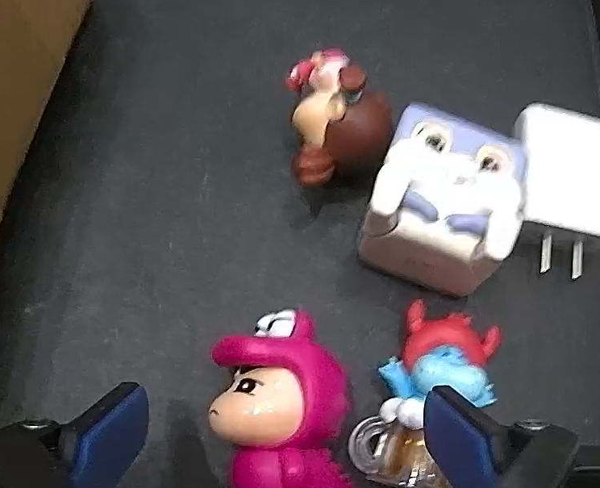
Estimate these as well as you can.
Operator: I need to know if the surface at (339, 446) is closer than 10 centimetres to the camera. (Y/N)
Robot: N.
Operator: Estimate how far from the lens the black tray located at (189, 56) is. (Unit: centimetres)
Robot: Around 23.3 centimetres.
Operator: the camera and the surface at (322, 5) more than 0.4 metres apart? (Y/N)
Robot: N.
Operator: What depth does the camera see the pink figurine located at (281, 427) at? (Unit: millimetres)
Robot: It's roughly 154 millimetres from the lens.
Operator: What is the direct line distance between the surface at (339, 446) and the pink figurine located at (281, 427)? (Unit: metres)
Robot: Looks like 0.034 metres.
